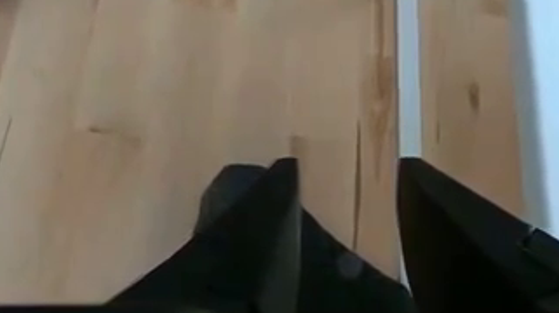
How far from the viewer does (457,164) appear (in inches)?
14.63

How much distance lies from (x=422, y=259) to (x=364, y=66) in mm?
296

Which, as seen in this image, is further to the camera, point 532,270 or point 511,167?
point 511,167

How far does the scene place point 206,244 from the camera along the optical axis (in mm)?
73

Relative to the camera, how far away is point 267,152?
0.353 m

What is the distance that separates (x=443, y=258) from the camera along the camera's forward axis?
0.274 ft

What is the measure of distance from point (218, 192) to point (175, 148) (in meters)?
0.051

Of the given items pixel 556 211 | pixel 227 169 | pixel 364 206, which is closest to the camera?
pixel 556 211

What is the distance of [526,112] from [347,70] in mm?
168

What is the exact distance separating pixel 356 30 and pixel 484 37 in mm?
98

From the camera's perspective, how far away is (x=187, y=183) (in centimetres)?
34.2

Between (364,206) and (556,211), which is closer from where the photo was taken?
(556,211)

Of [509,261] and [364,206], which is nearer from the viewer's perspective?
[509,261]

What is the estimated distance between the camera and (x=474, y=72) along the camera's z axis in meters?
0.389

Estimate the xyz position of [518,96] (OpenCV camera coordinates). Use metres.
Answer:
(0.098, -0.025, 0.226)

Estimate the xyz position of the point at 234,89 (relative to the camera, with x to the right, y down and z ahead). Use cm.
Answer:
(-2.8, -4.3, 35.9)

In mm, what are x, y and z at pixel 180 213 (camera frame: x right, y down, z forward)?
(-57, 32, 338)

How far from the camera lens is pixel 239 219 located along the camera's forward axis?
80 mm

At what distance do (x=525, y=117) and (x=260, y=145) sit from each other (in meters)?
0.173

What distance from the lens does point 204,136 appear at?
350 mm

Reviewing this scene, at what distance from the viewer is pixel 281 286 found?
0.074 m

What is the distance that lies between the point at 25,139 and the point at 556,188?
280 millimetres

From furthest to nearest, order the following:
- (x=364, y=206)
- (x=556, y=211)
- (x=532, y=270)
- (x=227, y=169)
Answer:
1. (x=364, y=206)
2. (x=227, y=169)
3. (x=556, y=211)
4. (x=532, y=270)
